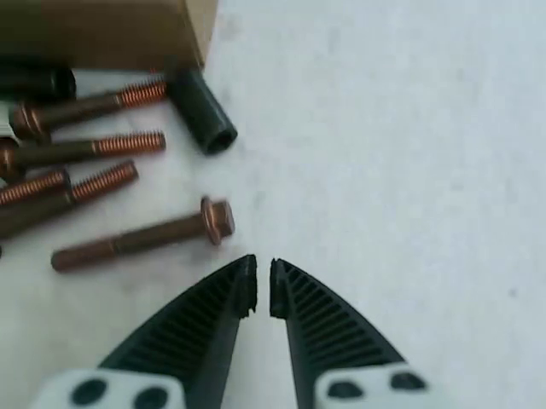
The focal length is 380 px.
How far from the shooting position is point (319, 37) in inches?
7.71

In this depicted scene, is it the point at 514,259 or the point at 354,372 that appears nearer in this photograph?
the point at 354,372

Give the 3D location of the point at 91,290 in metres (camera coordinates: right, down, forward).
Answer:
(-0.079, 0.036, 0.162)

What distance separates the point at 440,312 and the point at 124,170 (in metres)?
0.146

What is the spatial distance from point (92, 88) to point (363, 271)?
155mm

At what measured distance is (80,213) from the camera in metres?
0.171

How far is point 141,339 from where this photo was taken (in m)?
0.091

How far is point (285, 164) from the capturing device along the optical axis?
6.98 inches

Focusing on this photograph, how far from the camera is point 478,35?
0.640ft

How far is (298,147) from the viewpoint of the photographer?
18.0 centimetres

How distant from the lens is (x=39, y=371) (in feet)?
0.495

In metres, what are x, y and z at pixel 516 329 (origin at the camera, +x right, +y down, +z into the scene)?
(0.096, 0.051, 0.156)

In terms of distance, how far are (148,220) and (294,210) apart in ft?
0.212

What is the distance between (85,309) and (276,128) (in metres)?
0.114

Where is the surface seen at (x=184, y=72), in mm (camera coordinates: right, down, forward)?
(-45, -62, 181)

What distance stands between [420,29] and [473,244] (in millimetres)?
111

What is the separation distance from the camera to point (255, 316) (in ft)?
0.518

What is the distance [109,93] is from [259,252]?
0.330 feet

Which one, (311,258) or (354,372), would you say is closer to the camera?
(354,372)

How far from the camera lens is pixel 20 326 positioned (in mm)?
156
